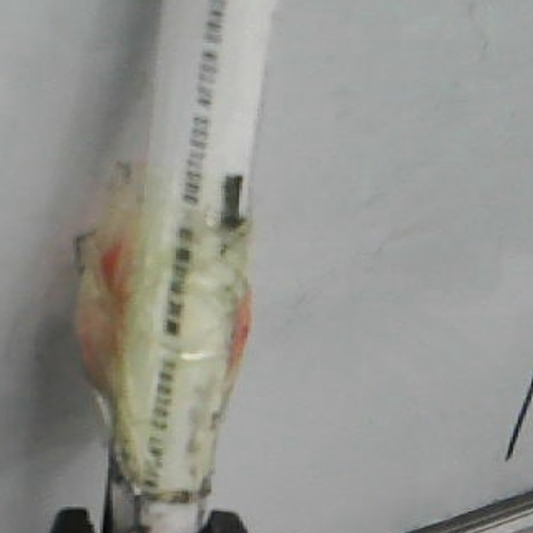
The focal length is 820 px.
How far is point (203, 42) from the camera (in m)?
0.10
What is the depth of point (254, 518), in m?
0.18
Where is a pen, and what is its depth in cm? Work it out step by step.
Location: (161, 312)
Edge pixels: (84, 358), (236, 371)
Span in pixels = √((236 - 84)² + (371 - 358)²) = 153 px
Real span ≈ 2.1 cm
Depth = focal length × real span / span in pixels = 820 × 2.1 / 153 = 11.3 cm
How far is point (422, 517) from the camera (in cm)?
21.8
